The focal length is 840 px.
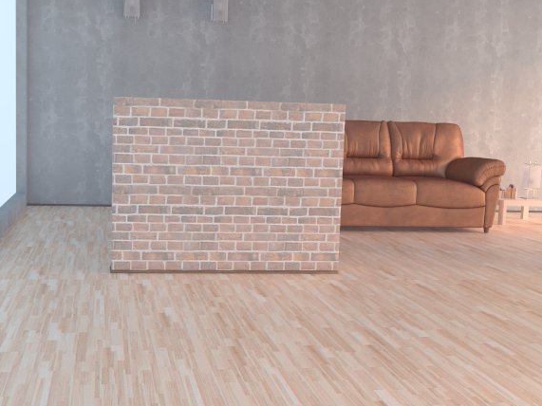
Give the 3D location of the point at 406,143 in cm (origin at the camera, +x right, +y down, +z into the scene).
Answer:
(128, -56, 807)

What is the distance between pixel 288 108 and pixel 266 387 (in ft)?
8.09

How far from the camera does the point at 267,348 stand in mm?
3523

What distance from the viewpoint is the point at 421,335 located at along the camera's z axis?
12.7 feet

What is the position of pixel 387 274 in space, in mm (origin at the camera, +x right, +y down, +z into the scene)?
(735, 453, 5349)

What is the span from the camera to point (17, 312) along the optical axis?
13.0 ft

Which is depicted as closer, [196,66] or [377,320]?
[377,320]

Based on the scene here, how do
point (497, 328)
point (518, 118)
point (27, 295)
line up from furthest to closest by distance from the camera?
point (518, 118) → point (27, 295) → point (497, 328)

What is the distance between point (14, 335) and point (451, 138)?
5.54m

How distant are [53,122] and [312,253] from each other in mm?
4129

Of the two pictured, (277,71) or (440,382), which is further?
(277,71)

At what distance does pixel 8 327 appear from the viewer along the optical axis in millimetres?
3675

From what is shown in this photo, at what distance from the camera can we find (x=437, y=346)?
3.67 metres

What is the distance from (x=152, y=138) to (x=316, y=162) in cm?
102

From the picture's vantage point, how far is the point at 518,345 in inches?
148

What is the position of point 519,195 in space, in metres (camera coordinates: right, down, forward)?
(2.55, -0.07, 8.79)

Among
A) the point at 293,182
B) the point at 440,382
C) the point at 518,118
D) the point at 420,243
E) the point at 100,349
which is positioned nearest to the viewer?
the point at 440,382

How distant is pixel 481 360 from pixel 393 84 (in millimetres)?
5906

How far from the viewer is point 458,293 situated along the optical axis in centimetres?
484

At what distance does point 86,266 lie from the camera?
17.2 feet

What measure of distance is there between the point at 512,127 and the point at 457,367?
6.47 meters

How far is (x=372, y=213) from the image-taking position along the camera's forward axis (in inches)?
289

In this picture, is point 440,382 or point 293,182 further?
point 293,182
